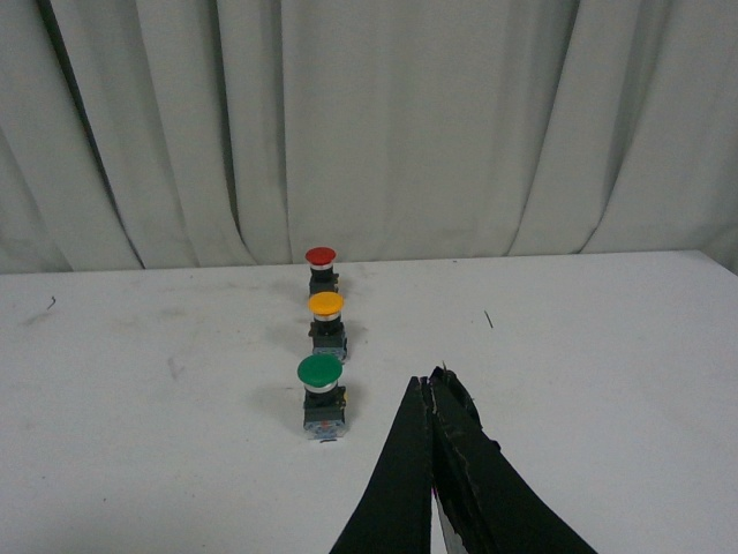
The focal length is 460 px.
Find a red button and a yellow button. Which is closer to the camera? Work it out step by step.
Red button: pixel (318, 256), depth ≈ 57.2 cm
Yellow button: pixel (324, 305), depth ≈ 47.6 cm
Compare the depths: 47.6 < 57.2
Closer: yellow button
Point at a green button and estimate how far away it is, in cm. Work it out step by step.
Pixel: (318, 369)
Edges: (298, 371), (341, 371)
Apparent span = 341 − 298 = 43 px
True span ≈ 3.7 cm
Distance from the camera = focal length × true span ÷ apparent span = 460 × 3.7 ÷ 43 = 39.6 cm
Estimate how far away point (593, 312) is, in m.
0.588
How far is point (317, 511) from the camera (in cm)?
35.9
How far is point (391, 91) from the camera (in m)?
0.556
